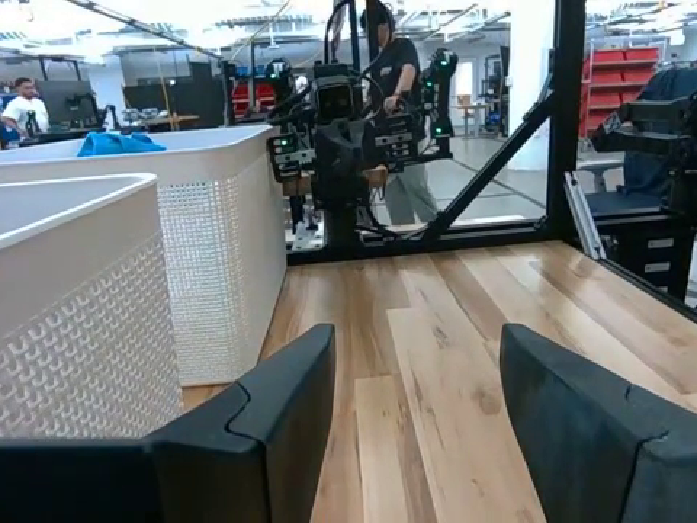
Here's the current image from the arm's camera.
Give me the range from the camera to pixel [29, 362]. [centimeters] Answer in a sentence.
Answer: The depth of pixel [29, 362] is 12.1 cm.
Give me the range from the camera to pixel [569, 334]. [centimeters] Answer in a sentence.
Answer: The depth of pixel [569, 334] is 47.6 cm.
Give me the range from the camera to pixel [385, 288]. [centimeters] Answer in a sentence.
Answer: The depth of pixel [385, 288] is 64.0 cm.
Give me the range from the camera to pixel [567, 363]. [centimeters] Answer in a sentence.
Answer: The depth of pixel [567, 363] is 8.0 cm.
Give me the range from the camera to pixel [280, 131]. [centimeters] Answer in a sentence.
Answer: The depth of pixel [280, 131] is 60.3 cm.
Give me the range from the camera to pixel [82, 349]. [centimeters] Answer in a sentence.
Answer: The depth of pixel [82, 349] is 14.6 cm.
